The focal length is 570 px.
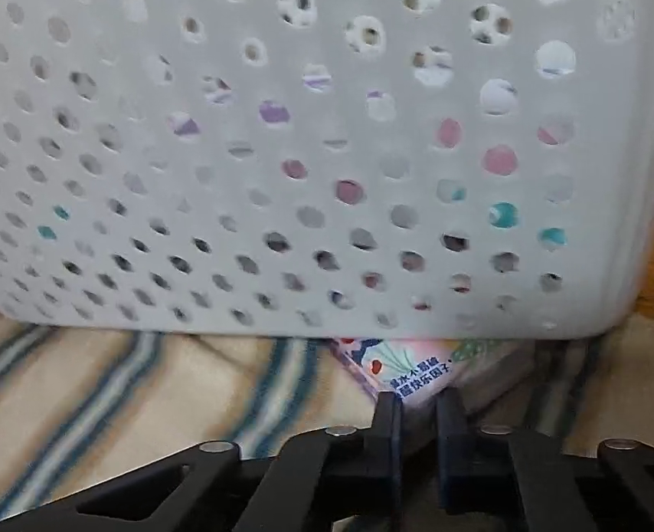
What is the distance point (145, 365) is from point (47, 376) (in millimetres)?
46

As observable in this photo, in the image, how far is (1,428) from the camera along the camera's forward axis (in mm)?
189

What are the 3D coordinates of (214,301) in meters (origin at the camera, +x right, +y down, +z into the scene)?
(-0.038, 0.012, 0.188)

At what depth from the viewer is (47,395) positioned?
20.4 cm

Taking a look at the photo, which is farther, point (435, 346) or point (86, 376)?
point (86, 376)

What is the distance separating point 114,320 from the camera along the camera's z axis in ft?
0.71

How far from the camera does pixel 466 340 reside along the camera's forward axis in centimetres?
17.0

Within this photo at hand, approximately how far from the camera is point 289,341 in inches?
8.06

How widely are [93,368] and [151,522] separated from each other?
0.523ft

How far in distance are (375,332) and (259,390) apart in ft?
0.16

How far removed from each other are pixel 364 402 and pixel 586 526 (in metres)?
0.12

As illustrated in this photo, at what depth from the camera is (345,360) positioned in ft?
0.61

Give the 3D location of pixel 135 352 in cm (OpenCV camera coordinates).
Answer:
(-7.7, 3.4, 21.8)

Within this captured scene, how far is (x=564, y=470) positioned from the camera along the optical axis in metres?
0.08

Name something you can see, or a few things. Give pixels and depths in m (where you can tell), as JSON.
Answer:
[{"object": "floral tissue pack", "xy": [403, 367]}, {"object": "white basket", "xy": [269, 72]}, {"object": "striped cloth", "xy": [8, 402], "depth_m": 0.200}]

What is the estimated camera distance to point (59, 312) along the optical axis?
22.1 cm
